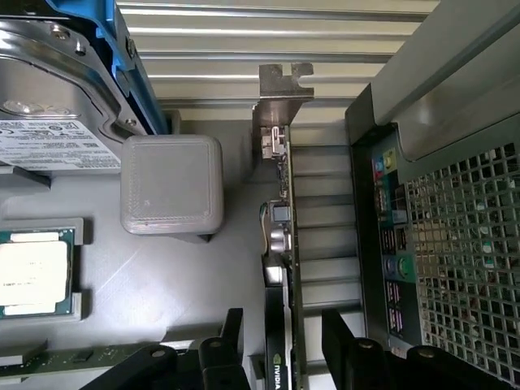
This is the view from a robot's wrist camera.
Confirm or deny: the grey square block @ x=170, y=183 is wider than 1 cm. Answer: yes
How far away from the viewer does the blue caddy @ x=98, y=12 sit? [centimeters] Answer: approximately 8.4 cm
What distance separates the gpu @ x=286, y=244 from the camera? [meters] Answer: approximately 0.148 m
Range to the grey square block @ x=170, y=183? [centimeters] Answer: approximately 8.8 cm
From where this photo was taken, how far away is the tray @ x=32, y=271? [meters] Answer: approximately 0.193 m
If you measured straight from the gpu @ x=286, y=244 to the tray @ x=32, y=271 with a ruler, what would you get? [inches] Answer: approximately 6.3 in
